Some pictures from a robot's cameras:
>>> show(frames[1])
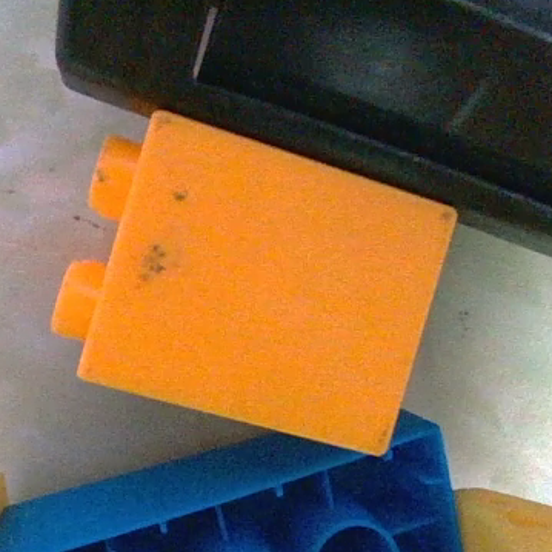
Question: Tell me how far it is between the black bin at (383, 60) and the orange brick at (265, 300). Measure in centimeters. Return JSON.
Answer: {"result_cm": 2.9}

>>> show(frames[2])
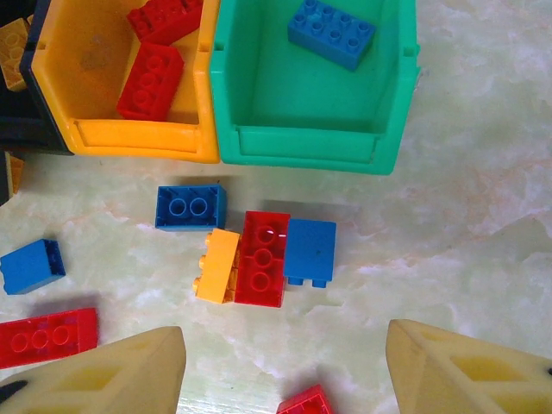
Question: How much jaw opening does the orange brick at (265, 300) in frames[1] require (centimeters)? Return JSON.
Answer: {"result_cm": 3.8}

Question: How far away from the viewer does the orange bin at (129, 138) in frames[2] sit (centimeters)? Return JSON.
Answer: {"result_cm": 24.5}

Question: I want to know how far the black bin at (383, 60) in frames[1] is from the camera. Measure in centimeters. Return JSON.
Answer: {"result_cm": 6.4}

